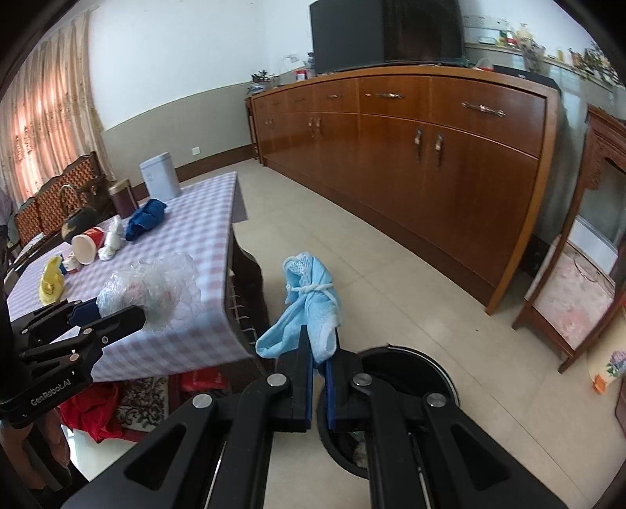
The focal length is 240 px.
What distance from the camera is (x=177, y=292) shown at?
0.17m

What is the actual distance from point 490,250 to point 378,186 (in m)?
0.55

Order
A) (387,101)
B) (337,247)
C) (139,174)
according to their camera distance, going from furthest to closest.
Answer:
(139,174) → (337,247) → (387,101)

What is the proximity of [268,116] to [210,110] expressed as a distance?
0.96 m

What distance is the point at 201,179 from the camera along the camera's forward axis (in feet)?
7.50

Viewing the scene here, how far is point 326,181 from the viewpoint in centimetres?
135.6

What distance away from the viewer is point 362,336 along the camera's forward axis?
0.70 meters

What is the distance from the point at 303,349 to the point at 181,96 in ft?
9.47

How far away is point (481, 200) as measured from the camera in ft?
1.91

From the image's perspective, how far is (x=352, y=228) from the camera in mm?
1173

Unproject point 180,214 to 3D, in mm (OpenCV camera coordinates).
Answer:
(-282, -114, 433)

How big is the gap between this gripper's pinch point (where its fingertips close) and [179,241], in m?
0.32

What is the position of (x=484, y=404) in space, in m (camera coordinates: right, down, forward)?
(0.462, 0.370, 0.459)

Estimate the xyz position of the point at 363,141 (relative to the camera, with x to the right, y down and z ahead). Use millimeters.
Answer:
(208, -558, 930)

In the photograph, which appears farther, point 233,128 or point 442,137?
point 233,128

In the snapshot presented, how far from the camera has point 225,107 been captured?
2079 mm

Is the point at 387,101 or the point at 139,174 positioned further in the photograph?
the point at 139,174

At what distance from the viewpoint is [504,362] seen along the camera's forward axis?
53.6cm

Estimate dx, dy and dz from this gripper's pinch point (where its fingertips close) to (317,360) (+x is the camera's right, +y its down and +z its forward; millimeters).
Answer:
(-1, 1, -35)

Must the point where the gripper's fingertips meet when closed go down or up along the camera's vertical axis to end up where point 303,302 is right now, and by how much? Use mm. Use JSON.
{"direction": "up", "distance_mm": 20}

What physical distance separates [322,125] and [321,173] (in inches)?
12.07

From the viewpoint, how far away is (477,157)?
0.53 meters

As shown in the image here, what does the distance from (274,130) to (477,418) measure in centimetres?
211.6

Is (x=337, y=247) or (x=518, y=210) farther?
(x=337, y=247)

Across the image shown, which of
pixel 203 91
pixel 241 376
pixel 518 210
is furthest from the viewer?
pixel 203 91

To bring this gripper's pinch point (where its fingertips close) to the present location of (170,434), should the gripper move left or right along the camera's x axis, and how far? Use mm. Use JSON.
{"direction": "left", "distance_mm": 44}

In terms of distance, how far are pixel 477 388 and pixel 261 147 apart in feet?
7.98
